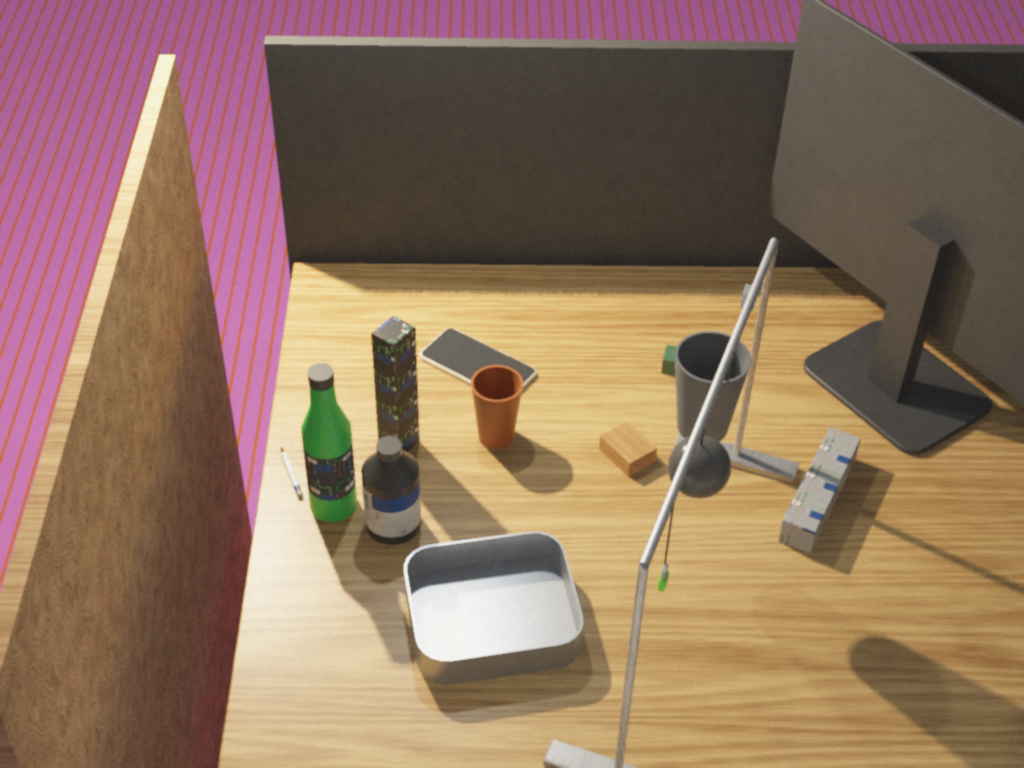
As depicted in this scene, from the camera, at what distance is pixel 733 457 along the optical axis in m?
1.940

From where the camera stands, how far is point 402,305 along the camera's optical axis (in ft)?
7.084

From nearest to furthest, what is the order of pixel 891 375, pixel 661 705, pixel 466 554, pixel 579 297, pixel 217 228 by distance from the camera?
1. pixel 661 705
2. pixel 466 554
3. pixel 891 375
4. pixel 579 297
5. pixel 217 228

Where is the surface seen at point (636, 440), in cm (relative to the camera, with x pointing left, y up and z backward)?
(-16.1, -7.3, -194.0)

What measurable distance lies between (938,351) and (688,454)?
79.1 centimetres

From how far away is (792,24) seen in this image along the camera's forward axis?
398.7 centimetres

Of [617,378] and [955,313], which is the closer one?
[955,313]

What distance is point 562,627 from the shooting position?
5.752 ft

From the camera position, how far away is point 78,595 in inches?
60.40

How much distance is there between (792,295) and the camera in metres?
2.190

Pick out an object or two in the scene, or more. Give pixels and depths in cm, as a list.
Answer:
- bottle [391, 493]: 177.5 cm
- ball [702, 468]: 153.0 cm

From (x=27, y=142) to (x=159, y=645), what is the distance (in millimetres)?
1987

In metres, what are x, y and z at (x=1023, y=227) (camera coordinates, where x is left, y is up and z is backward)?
(-0.595, 0.182, -1.743)

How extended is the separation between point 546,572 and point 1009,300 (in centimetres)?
64.9

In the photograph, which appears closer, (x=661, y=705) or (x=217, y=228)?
(x=661, y=705)

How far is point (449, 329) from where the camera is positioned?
6.929 feet

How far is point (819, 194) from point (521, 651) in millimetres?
767

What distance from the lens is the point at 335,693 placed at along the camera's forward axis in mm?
1686
